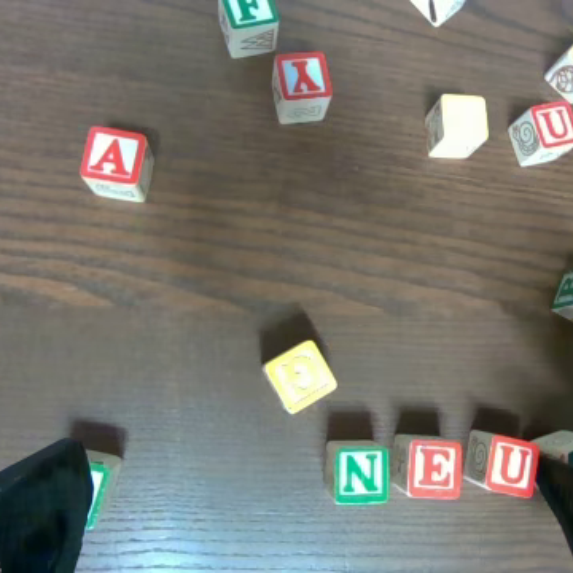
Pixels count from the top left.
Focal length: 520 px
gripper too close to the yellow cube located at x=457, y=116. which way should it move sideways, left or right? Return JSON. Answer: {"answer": "left"}
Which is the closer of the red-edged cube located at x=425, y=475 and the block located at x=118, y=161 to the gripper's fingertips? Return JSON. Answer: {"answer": "red-edged cube"}
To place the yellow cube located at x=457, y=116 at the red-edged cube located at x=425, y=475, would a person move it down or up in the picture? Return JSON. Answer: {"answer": "down"}
